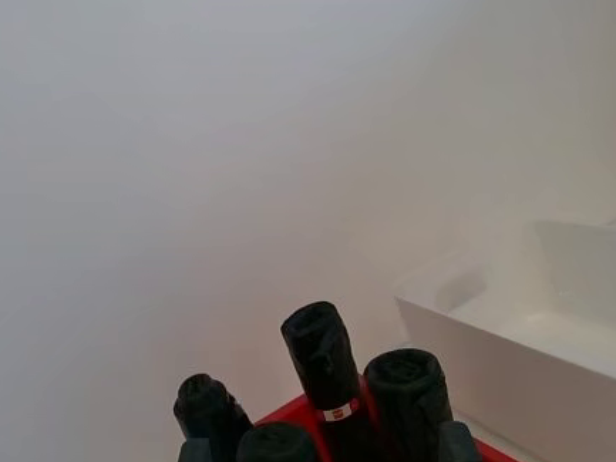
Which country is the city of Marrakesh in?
Morocco
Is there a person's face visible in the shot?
No, no face visible.
Estimate how far from the lens the point at [568, 410] is. In m, please. A rough figure will do.
0.37 m
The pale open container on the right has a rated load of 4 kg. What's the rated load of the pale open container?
Its rated load is 4 kg.
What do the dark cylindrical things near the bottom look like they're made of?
They look like rolled-up black fabric or a similar soft material.
Which has more distance from the camera: the point at [90, 174] or the white box located at [555, 387]?
the point at [90, 174]
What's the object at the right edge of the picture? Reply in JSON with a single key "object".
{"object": "white open box or tray"}
